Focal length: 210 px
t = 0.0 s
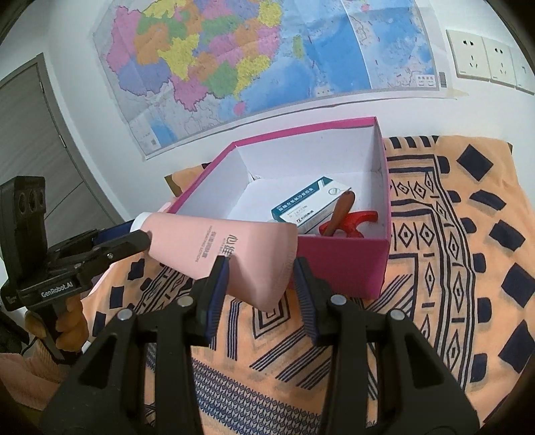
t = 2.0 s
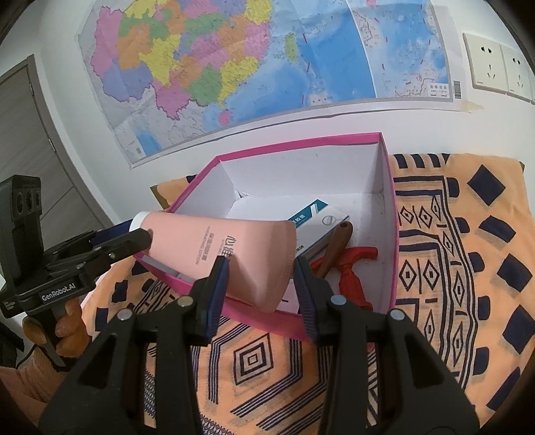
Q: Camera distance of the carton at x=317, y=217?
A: 0.280m
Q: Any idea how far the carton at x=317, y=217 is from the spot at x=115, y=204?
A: 1.266m
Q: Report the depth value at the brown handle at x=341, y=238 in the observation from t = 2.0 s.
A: 0.234m
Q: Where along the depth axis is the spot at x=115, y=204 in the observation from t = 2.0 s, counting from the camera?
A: 1.071m
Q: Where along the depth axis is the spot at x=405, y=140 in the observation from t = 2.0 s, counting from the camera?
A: 0.250m
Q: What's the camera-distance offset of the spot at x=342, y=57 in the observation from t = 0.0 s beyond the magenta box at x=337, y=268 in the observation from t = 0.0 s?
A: 0.089m
